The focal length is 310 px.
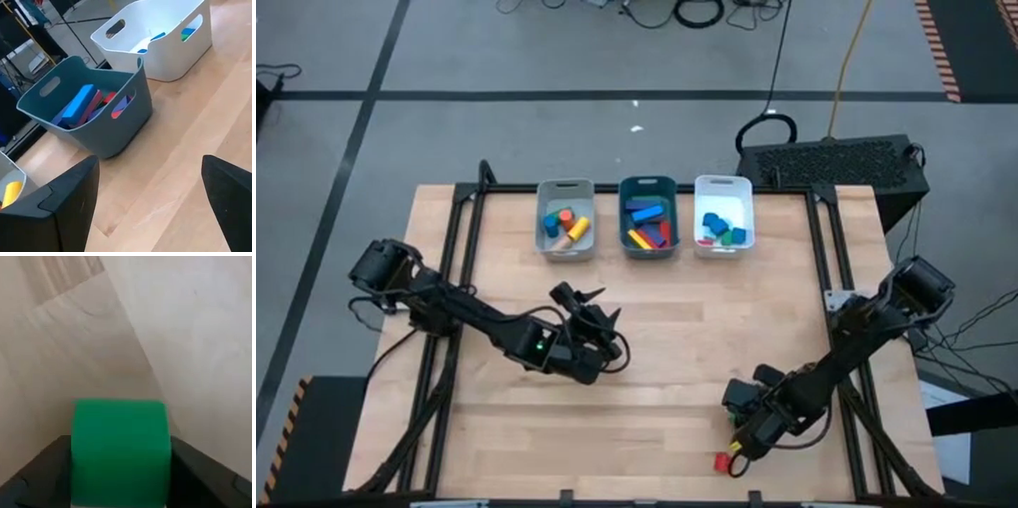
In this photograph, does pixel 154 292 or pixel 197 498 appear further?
pixel 154 292

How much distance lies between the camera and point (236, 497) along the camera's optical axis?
65mm

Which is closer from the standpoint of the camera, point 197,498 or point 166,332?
point 197,498

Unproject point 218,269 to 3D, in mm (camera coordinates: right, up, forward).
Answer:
(29, 35, 102)

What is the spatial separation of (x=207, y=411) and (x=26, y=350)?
0.06 meters

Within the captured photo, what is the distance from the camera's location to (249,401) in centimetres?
10.5

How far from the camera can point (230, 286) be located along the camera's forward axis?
4.04 inches

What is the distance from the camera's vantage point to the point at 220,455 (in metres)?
0.10

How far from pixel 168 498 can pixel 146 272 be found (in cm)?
7.1

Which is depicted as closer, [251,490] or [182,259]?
[251,490]

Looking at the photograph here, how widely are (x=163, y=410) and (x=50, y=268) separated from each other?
0.193 ft

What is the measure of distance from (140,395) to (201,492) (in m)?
0.04

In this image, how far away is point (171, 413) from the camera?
0.10 metres

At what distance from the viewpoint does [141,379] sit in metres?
0.10

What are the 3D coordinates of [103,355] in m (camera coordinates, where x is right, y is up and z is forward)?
(-0.008, 0.009, 0.103)

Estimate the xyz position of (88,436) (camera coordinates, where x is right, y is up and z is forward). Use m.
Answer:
(-0.011, -0.016, 0.088)

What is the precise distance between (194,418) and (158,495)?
0.03 m

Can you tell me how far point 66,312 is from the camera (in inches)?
4.00

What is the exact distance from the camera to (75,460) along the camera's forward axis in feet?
0.28

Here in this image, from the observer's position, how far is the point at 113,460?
86 millimetres

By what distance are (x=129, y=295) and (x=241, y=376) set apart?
0.144 feet
